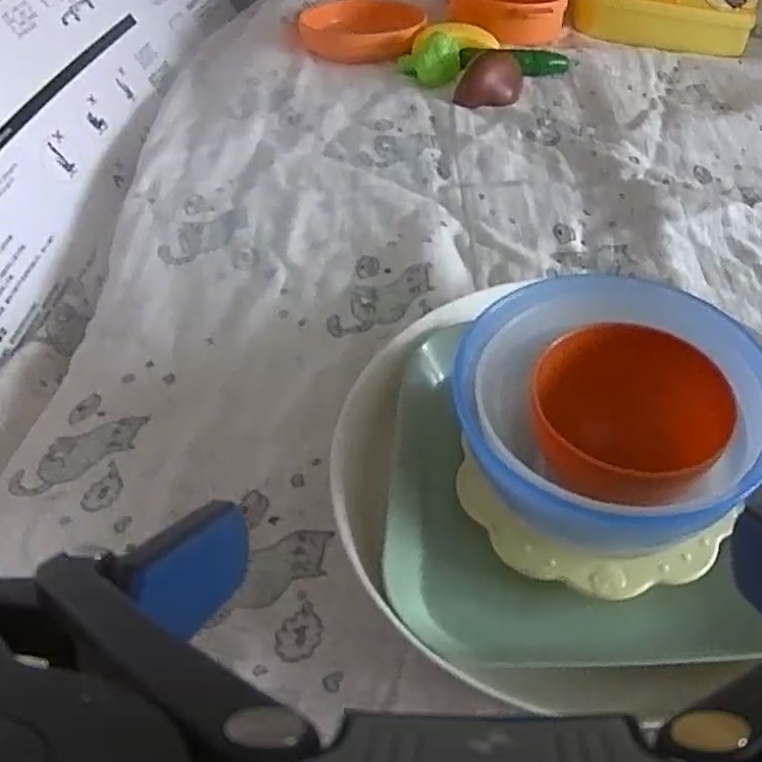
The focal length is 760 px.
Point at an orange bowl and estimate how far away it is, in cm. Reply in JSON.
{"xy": [633, 413], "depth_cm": 24.2}
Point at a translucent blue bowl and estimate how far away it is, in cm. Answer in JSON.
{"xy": [549, 308], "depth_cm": 25.4}
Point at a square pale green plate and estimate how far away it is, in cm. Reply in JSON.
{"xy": [475, 612], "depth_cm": 21.6}
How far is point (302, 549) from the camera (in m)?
0.235
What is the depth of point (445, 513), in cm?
24.0
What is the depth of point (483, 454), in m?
0.208
